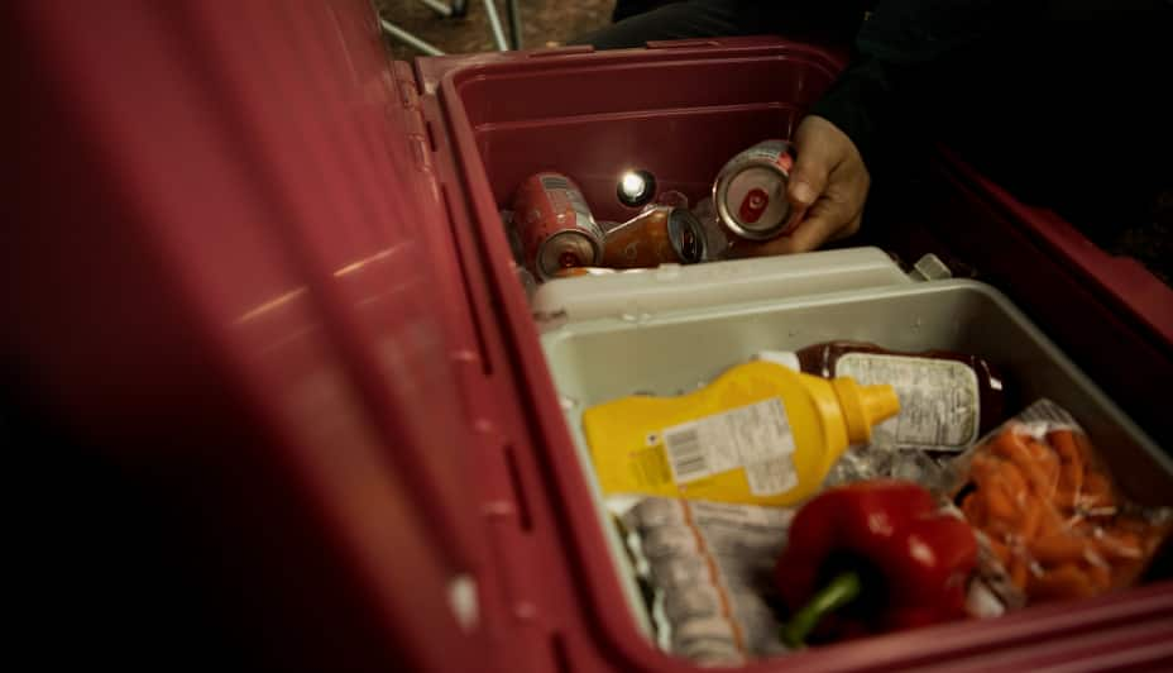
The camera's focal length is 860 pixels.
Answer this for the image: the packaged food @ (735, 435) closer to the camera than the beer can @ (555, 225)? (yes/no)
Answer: Yes.
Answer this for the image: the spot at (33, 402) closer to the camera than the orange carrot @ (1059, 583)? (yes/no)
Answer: Yes.
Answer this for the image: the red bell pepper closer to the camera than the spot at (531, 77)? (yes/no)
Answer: Yes.
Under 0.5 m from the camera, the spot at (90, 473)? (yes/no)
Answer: Yes.
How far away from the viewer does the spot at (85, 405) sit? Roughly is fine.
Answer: 0.28 m.
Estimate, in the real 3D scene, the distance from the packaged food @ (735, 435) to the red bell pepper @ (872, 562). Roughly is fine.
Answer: 0.11 m.
